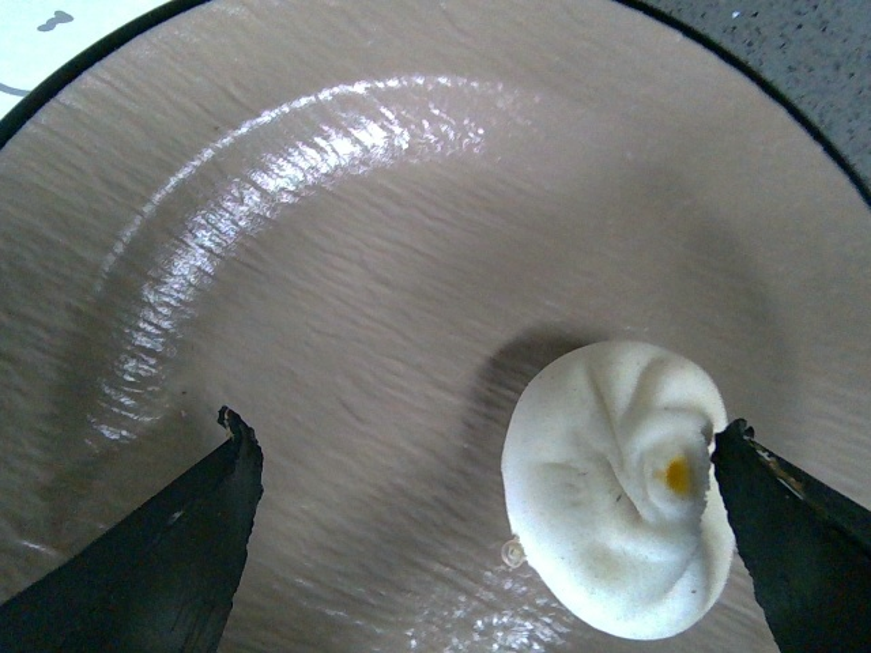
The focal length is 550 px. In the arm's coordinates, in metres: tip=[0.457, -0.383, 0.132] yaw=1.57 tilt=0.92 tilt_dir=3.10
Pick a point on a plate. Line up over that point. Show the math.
Plate: pixel (334, 221)
Where the gripper would land: (468, 465)
Gap right in the picture ≈ -0.033 m
Gap up in the picture ≈ 0.055 m
Picture right, in the arm's axes = (cos(yaw), sin(yaw)) = (cos(1.57), sin(1.57)) = (0.001, 1.000)
Picture up, in the arm's axes = (-sin(yaw), cos(yaw)) = (-1.000, 0.001)
Move = gap right * picture right + gap up * picture up = -0.033 * (0.001, 1.000) + 0.055 * (-1.000, 0.001) = (-0.055, -0.033) m
Target = tip + move = (0.457, -0.383) + (-0.055, -0.033) = (0.402, -0.416) m
Distance to move = sqrt((-0.055)^2 + (-0.033)^2) = 0.064 m
Lined up before the move (within 0.02 m)? 0.064 >= 0.02, so no
